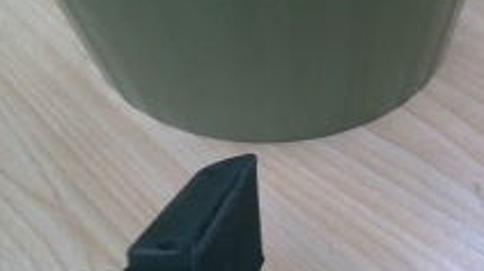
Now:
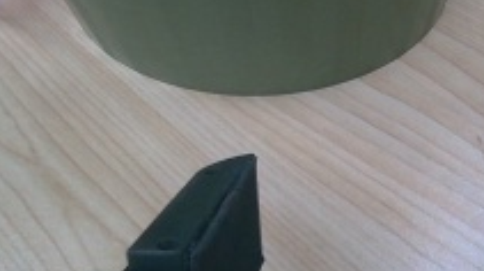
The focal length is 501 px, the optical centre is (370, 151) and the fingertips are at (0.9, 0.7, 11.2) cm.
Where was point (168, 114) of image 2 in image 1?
[184, 161]
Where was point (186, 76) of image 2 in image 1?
[200, 120]
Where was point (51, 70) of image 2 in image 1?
[73, 117]
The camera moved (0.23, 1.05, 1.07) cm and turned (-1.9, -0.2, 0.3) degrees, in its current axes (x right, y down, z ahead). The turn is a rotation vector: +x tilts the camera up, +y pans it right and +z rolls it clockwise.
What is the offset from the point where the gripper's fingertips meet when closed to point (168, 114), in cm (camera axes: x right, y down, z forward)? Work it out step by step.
Match in image 1: (184, 161)
Lens distortion: small
With the camera's turn undone = (184, 161) rotated by (1.9, 0.2, -0.3) degrees = (186, 145)
Shift in y = 145 - 114 = 31 px
Pixels from centre = 145 - 151 = -6 px
Depth = (focal length * move down - pixels from centre * move ahead) / shift = (501 * 1.05 - (-6) * 1.07) / 31 = (526.05 - (-6.42)) / 31 = 532.47 / 31 = 17.2 cm
Right of the camera = (x - centre x) * depth / focal length = (168 - 370) * 17.2 / 501 = -6.9 cm
Down from the camera = (y - centre y) * depth / focal length = (114 - 151) * 17.2 / 501 = -1.3 cm
From the fingertips = (right, down, depth) - fingertips = (-6.9, -1.3, 17.2) - (0.9, 0.7, 11.2) = (-7.8, -2.0, 6.0) cm
Between the fingers? no
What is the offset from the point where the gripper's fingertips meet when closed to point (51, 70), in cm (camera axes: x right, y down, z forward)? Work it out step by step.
Match in image 1: (73, 117)
Lens distortion: small
With the camera's turn undone = (73, 117) rotated by (1.9, 0.2, -0.3) degrees = (74, 102)
Shift in y = 102 - 70 = 32 px
Pixels from centre = 102 - 151 = -49 px
Depth = (focal length * move down - pixels from centre * move ahead) / shift = (501 * 1.05 - (-49) * 1.07) / 32 = (526.05 - (-52.43)) / 32 = 578.48 / 32 = 18.1 cm
Right of the camera = (x - centre x) * depth / focal length = (51 - 370) * 18.1 / 501 = -11.5 cm
Down from the camera = (y - centre y) * depth / focal length = (70 - 151) * 18.1 / 501 = -2.9 cm
From the fingertips = (right, down, depth) - fingertips = (-11.5, -2.9, 18.1) - (0.9, 0.7, 11.2) = (-12.4, -3.6, 6.9) cm
Between the fingers? no
